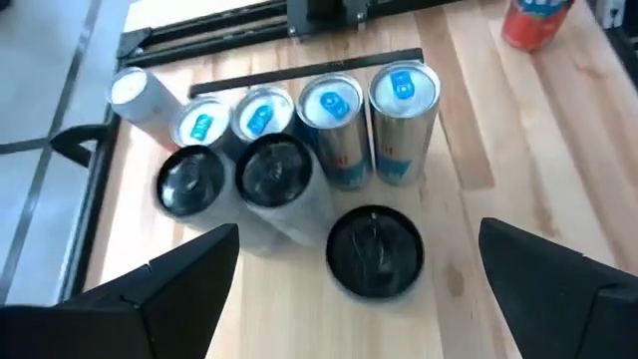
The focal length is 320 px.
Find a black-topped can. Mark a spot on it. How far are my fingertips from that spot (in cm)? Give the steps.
Where the fingertips would meet: pixel (350, 238), depth ≈ 11.0 cm
Black-topped can: pixel (376, 248), depth ≈ 17.8 cm
Forward = object depth − fingertip depth = 17.8 − 11.0 = 6.8 cm
Right of the fingertips ≈ 2.0 cm
Down from the fingertips ≈ 1.8 cm
Distance = √(forward² + right² + down²) = √(6.8² + 2.0² + 1.8²) = 7.3 cm
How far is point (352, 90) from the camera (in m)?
0.25
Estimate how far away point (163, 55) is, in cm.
55.9
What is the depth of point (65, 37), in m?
2.17
